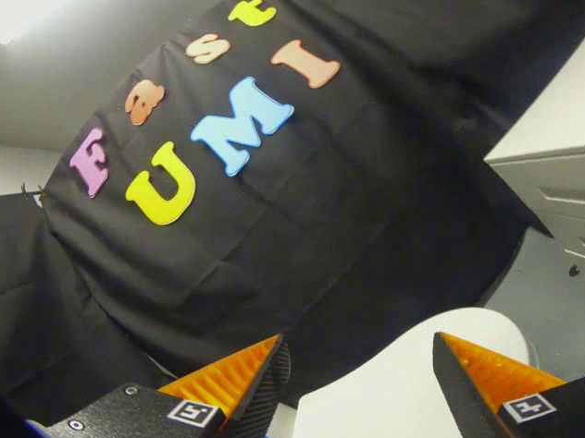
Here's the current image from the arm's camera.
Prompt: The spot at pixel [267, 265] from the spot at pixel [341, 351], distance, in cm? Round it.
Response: 47 centimeters

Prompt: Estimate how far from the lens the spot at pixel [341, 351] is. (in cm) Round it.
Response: 105 centimeters

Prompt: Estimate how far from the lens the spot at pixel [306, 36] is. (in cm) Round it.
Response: 118 centimeters

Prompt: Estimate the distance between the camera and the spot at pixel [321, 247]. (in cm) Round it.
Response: 110 centimeters

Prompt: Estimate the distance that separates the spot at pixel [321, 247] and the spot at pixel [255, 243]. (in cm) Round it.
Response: 25 centimeters

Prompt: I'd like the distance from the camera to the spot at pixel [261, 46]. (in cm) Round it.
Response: 121 centimeters

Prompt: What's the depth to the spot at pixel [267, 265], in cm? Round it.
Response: 111 centimeters

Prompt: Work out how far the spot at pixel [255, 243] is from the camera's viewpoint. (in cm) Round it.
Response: 112 centimeters

